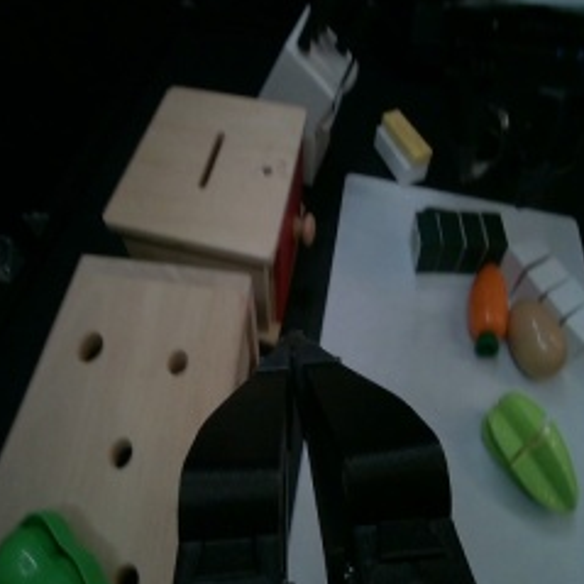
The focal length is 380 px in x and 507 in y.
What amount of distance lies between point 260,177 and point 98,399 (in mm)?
191

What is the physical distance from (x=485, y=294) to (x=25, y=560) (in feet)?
1.22

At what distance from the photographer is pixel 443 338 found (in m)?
0.38

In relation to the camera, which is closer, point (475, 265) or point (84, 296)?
point (84, 296)

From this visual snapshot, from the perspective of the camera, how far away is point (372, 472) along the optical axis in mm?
72

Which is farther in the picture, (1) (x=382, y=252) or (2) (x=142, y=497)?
(1) (x=382, y=252)

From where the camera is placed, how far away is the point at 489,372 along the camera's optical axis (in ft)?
1.18

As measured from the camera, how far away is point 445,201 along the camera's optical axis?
46.7 centimetres

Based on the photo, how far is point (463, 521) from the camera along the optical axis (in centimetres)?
30.0

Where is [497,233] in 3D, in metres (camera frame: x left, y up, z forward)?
(-0.207, 0.044, 0.388)

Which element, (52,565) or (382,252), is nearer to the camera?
(52,565)

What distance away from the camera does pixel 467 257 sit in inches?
15.49

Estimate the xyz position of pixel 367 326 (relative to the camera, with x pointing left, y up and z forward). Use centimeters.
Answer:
(-7.5, -2.5, 38.2)

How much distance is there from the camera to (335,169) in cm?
49.2

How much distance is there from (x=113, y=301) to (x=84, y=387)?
46 mm

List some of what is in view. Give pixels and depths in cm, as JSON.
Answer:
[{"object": "tan blocks", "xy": [152, 296], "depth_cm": 24.8}]

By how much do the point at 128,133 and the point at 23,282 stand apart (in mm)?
215

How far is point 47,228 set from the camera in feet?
1.46
